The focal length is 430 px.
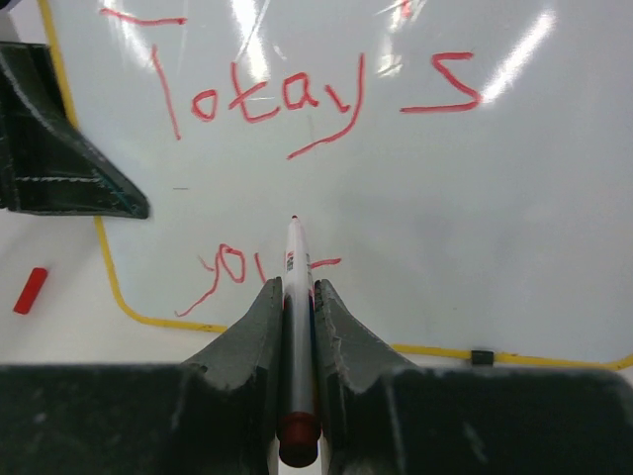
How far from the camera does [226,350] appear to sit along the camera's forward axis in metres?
0.084

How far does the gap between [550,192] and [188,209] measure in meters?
0.216

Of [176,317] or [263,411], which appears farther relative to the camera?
[176,317]

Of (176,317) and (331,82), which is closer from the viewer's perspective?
(331,82)

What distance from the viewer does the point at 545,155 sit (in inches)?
8.69

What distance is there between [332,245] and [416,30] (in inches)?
5.08

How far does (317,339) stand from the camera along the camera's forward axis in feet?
0.350

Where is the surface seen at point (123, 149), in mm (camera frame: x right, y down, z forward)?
(-125, -57, 272)

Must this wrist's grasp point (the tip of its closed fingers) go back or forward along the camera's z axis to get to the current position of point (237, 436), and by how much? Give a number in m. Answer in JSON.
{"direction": "back", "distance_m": 0.096}

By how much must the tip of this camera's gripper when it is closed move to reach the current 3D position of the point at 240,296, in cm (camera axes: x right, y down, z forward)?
(-4.8, 2.4, 15.1)

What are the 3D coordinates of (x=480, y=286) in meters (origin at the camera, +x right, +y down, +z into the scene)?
(0.099, 0.030, 0.261)

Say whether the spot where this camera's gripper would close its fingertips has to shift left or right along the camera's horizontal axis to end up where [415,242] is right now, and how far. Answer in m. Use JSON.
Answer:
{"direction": "right", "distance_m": 0.066}

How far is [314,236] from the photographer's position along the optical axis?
27.1cm

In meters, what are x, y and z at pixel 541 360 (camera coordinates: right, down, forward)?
(0.141, 0.077, 0.270)

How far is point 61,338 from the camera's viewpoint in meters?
0.350

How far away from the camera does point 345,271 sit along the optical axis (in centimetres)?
27.6

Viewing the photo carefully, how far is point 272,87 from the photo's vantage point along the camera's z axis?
0.780 ft

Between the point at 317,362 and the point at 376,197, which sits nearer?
the point at 317,362

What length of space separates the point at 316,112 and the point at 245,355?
0.185m

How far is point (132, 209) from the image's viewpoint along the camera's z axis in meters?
0.283

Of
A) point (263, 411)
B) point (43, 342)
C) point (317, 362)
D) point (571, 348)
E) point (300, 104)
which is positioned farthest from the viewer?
point (43, 342)

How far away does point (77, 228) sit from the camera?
0.412m

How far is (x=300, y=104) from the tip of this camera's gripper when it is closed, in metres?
0.129

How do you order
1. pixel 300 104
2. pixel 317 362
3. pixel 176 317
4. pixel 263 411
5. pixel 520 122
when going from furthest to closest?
pixel 176 317, pixel 300 104, pixel 520 122, pixel 317 362, pixel 263 411

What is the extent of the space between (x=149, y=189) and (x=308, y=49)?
0.453 ft

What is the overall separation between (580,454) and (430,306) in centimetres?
25.0

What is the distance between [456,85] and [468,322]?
5.62 inches
